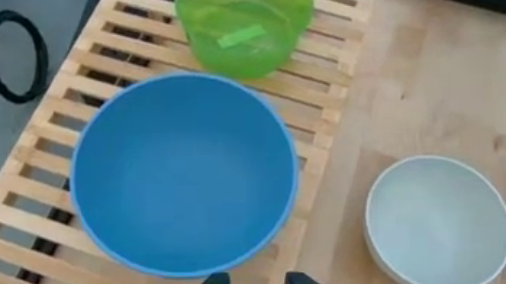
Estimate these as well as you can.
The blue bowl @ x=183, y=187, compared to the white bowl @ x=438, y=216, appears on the left side in the image.
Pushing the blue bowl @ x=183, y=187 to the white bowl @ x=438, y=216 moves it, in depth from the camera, farther
